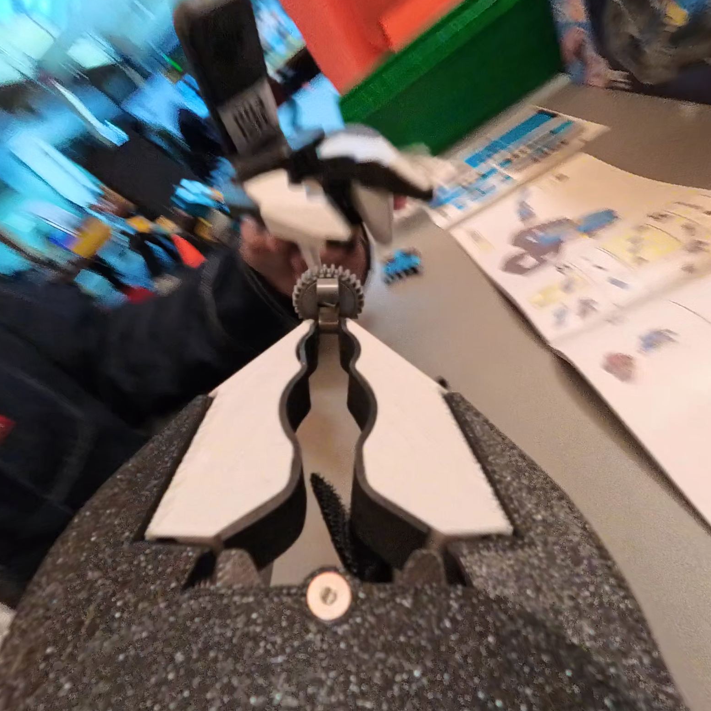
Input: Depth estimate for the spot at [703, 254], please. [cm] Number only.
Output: 22.5
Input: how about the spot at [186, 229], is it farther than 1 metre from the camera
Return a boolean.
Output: False
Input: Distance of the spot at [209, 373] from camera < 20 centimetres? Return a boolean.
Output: False
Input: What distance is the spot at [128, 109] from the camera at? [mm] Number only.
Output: 4828
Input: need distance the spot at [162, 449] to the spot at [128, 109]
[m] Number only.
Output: 6.556
